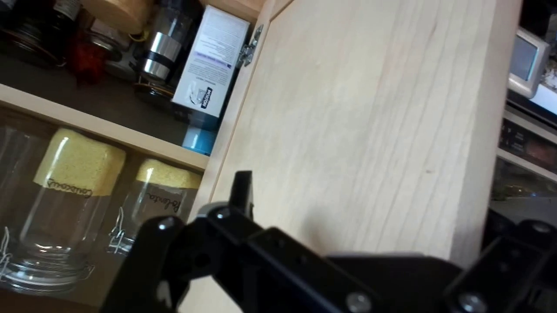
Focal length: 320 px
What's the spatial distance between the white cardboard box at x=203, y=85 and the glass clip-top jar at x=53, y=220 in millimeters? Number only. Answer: 279
